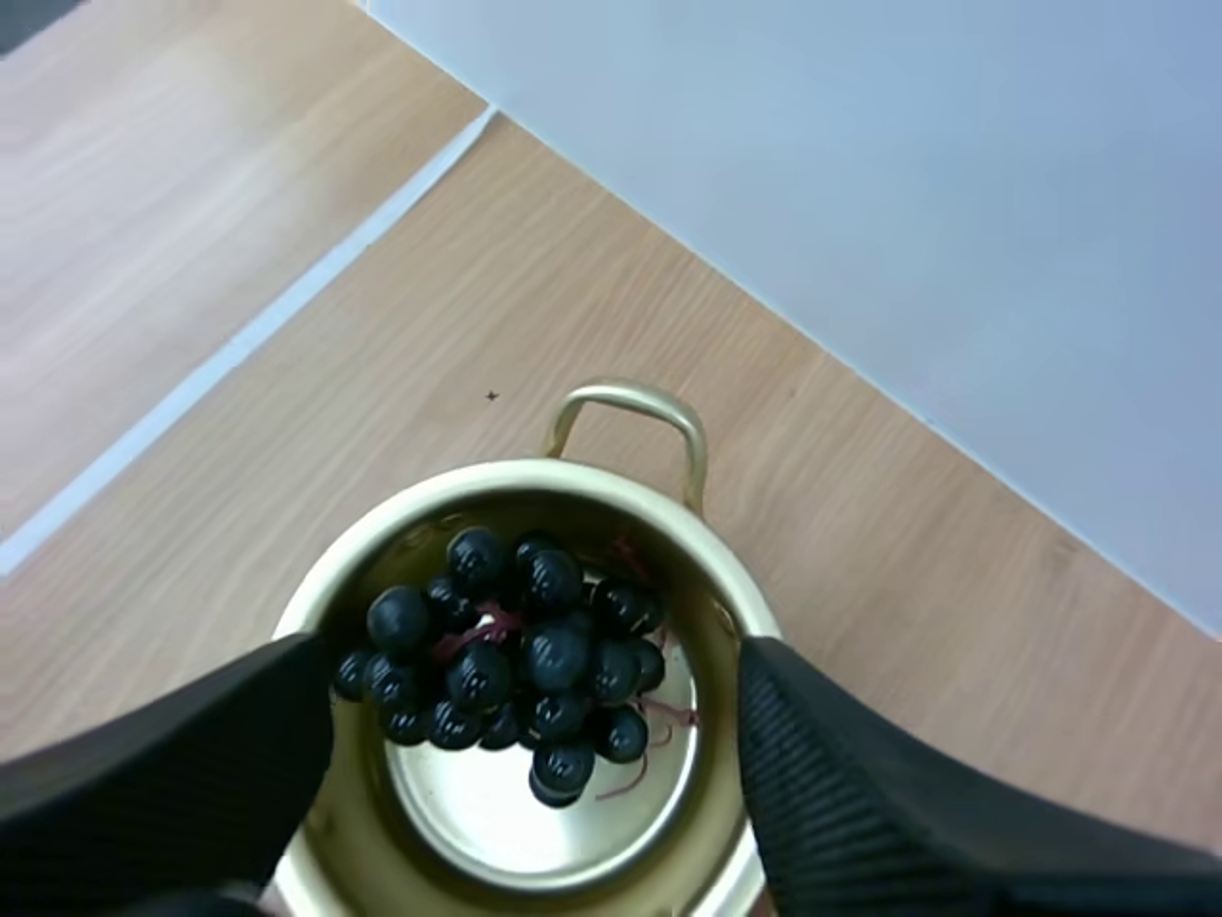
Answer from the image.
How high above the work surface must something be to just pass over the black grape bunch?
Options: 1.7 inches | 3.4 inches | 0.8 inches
3.4 inches
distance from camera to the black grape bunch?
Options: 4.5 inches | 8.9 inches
8.9 inches
